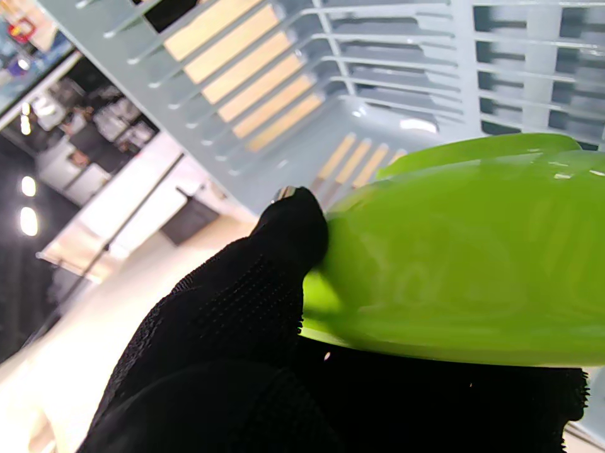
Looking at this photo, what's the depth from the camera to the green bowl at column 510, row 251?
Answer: 8.6cm
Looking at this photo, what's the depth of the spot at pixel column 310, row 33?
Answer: 28.9cm
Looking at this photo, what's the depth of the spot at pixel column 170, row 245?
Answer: 89.2cm
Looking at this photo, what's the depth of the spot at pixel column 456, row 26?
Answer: 20.3cm
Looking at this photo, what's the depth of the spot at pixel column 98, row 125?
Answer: 304.4cm
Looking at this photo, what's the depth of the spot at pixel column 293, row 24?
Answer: 28.5cm
